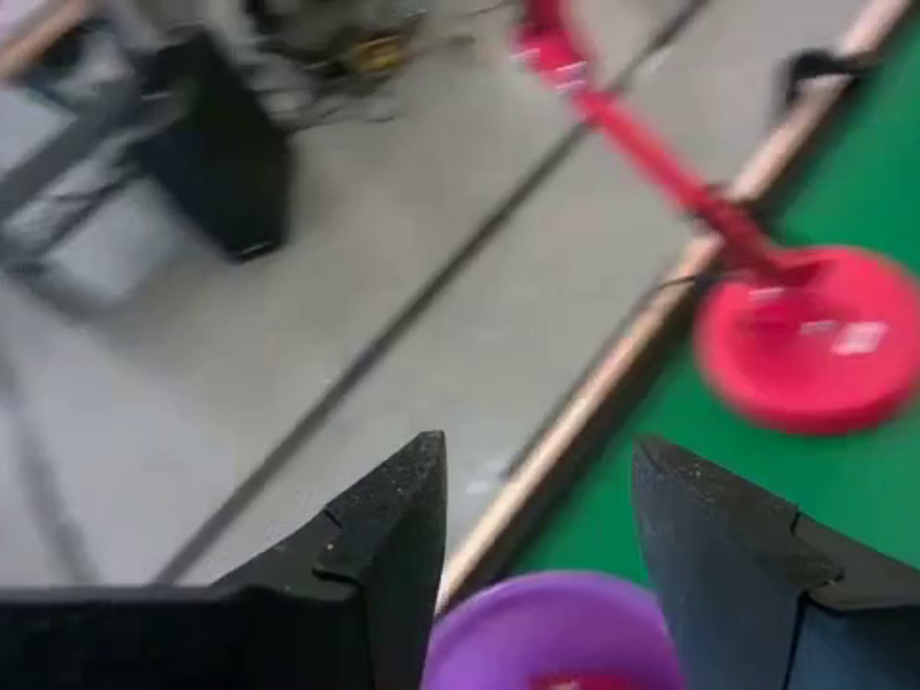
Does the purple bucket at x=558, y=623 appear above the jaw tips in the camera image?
No.
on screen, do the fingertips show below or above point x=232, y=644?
In the picture, the fingertips are above point x=232, y=644.
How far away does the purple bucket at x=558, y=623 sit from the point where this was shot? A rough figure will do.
It's 12 inches away.
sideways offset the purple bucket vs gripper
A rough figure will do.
From here, 1 inch to the right.
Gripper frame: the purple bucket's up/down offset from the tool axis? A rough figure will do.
Jog 7 inches down.
